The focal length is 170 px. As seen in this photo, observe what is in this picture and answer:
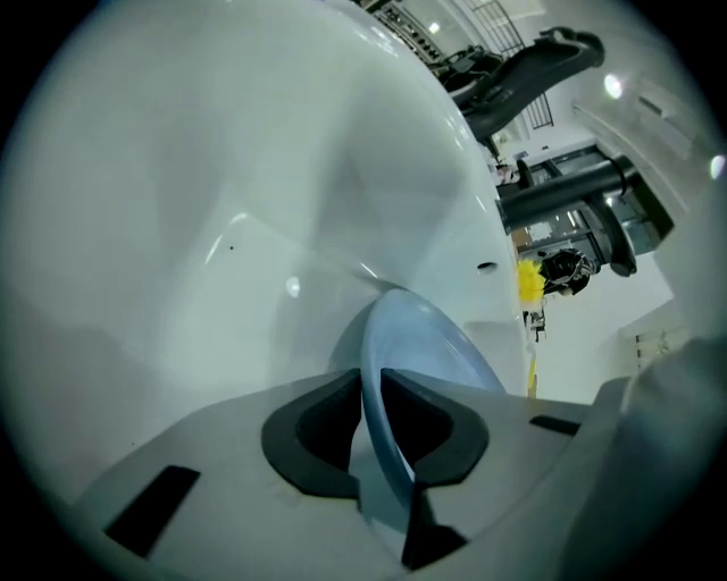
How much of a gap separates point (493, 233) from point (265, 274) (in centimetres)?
19.8

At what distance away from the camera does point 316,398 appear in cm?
6.7

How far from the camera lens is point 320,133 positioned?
0.067 meters

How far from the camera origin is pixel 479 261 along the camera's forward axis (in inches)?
6.08

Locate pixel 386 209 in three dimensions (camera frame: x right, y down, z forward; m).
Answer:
(0.013, -0.051, 0.103)

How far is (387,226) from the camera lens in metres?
0.113

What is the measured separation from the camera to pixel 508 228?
157mm

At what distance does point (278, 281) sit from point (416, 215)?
0.332ft

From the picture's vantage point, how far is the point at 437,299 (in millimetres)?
179

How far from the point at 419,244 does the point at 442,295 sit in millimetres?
76

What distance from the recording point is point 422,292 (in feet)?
0.558

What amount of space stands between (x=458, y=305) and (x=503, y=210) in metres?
0.121

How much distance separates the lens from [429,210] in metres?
0.109

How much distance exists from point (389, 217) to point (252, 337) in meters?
0.112

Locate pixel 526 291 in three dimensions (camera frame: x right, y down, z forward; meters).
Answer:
(0.336, 0.004, 0.285)

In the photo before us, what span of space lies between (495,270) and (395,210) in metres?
0.142

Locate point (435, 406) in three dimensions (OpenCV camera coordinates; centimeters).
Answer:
(2.8, 4.9, 6.0)

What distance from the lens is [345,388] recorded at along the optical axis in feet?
0.272
